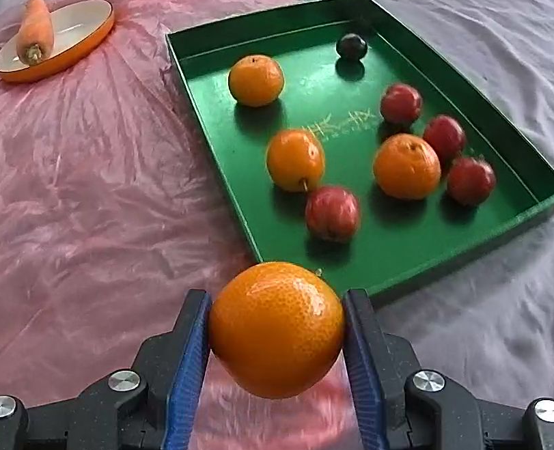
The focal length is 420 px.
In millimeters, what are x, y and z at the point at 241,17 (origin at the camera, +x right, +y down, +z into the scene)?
(-34, -201, 372)

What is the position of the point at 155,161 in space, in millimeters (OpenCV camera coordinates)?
(-90, -46, 300)

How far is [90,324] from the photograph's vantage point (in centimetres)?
23.2

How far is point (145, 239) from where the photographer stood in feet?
0.866

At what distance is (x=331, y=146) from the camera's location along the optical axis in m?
0.308

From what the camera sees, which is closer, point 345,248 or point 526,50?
point 345,248

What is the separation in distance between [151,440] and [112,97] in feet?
1.124

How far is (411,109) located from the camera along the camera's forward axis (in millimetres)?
300

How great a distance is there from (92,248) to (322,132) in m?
0.189

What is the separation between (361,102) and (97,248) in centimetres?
23.7

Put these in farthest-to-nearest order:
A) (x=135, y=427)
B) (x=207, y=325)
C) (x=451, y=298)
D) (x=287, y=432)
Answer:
1. (x=451, y=298)
2. (x=287, y=432)
3. (x=207, y=325)
4. (x=135, y=427)

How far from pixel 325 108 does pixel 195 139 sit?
0.109 metres

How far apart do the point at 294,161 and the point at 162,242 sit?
9.9cm

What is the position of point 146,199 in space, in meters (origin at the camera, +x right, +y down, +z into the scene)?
(-0.090, -0.017, 0.281)

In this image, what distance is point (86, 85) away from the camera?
36.3 cm

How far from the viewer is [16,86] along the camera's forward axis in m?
0.402

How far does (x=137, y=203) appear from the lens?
27.9 cm

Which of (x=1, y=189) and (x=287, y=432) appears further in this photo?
(x=1, y=189)

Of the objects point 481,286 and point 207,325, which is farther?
point 481,286

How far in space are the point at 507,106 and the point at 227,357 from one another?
0.344 m

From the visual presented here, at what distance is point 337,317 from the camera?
0.106 meters

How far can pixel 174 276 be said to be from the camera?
249 millimetres

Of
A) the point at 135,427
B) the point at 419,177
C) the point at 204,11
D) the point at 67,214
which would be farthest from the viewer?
the point at 204,11
